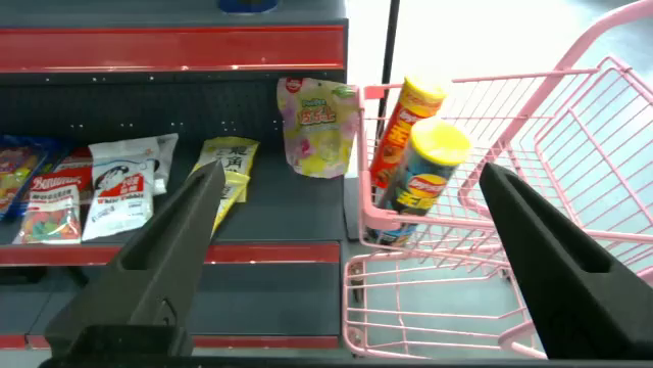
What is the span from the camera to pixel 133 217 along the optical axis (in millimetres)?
660

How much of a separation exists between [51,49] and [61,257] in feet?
1.596

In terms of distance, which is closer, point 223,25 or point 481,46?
point 223,25

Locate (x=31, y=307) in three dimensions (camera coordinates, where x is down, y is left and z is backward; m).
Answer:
(0.354, 0.839, -0.963)

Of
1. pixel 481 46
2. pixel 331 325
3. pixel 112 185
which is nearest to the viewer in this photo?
pixel 112 185

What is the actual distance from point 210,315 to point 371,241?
64.6cm

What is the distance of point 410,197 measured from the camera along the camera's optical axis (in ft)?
1.366

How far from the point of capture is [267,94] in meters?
0.729

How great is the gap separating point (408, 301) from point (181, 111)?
2.889 feet

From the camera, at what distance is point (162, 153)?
0.761 meters

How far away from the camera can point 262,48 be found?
33.4cm

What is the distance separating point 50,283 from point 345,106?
1.028 metres

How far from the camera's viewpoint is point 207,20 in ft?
1.065

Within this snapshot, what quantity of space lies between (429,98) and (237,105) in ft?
1.486

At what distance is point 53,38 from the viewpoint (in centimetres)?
33.1

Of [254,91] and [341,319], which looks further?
[341,319]

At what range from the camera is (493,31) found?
8.030ft

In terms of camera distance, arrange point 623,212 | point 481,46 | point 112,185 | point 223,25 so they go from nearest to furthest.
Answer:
point 223,25 → point 112,185 → point 623,212 → point 481,46

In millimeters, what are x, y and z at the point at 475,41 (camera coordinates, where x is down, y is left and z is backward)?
(-999, -1068, -2351)

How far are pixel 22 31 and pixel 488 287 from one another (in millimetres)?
1267

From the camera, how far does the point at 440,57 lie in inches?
87.09

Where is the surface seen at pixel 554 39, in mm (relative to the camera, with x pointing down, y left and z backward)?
(-1024, -1638, -2372)
